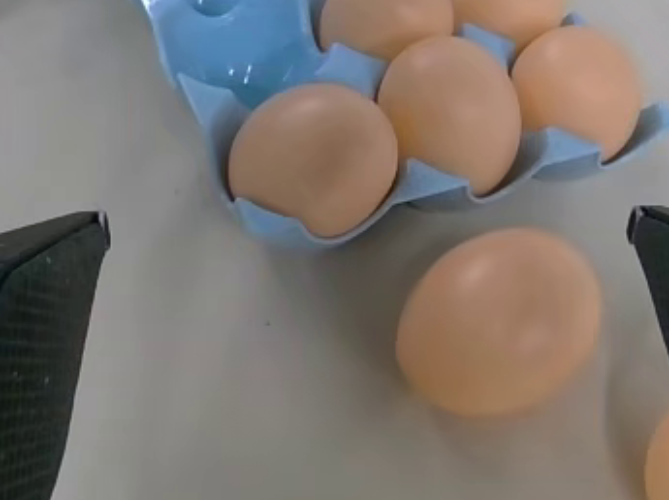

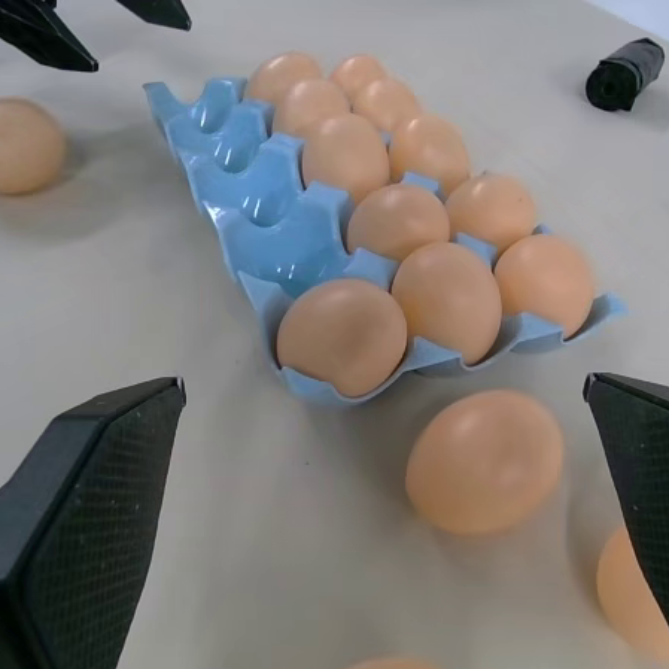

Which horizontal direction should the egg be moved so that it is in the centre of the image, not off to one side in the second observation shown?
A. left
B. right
A
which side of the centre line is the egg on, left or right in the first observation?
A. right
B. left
A
